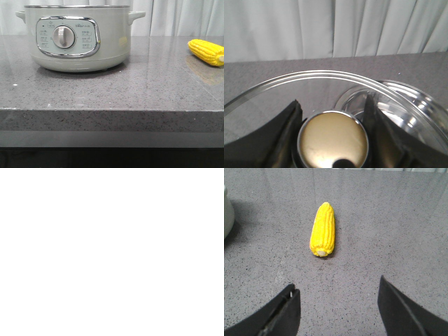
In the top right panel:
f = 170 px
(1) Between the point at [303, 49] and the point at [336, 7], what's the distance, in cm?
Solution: About 19.5 cm
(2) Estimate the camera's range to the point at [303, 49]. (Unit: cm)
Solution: About 64.4 cm
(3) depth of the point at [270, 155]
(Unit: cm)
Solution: About 6.7 cm
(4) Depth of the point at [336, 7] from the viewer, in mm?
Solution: About 551 mm
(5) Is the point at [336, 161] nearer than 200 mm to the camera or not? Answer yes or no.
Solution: Yes
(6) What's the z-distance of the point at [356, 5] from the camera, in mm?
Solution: About 570 mm
